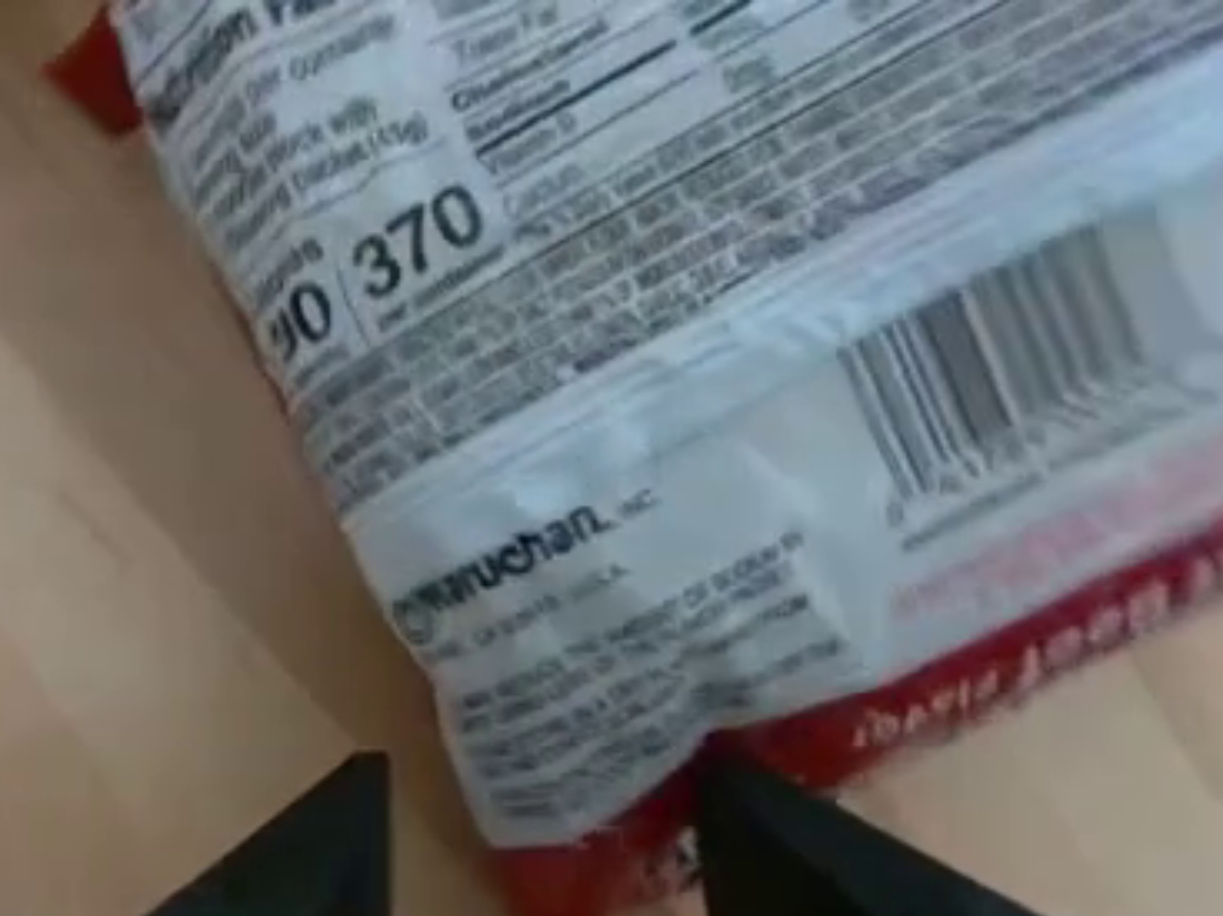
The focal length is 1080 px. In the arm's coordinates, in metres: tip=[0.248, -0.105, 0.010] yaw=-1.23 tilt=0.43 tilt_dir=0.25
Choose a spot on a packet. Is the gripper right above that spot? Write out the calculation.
Packet: pixel (851, 334)
Where the gripper would land: (558, 789)
Error right in the picture ~ 0.022 m
Error up in the picture ~ 0.040 m
Picture right, in the arm's axes = (cos(yaw), sin(yaw)) = (cos(-1.23), sin(-1.23)) = (0.334, -0.942)
Picture up, in the arm's axes = (-sin(yaw), cos(yaw)) = (0.942, 0.334)
Move = error right * picture right + error up * picture up = 0.022 * (0.334, -0.942) + 0.040 * (0.942, 0.334) = (0.045, -0.007) m
Goal = tip + move = (0.248, -0.105) + (0.045, -0.007) = (0.293, -0.112) m
Distance to move = sqrt(0.045**2 + (-0.007)**2) = 0.046 m
Lined up (within 0.02 m)? 0.046 >= 0.02, so no
